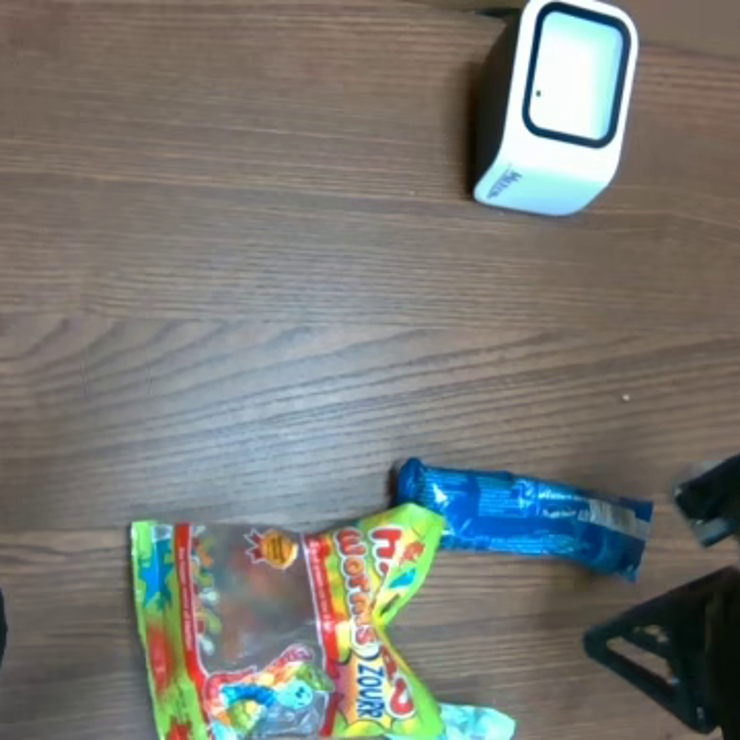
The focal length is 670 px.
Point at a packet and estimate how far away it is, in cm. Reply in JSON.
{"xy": [268, 603], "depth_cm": 36.3}
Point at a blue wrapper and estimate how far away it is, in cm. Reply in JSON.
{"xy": [519, 514], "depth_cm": 41.9}
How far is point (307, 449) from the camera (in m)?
0.42
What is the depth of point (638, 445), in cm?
49.2
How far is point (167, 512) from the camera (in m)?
0.39
